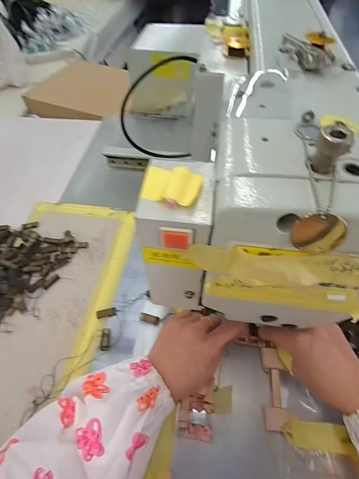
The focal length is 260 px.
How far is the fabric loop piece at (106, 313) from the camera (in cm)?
35.9
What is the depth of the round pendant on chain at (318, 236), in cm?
13.1
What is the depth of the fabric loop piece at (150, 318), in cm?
35.0
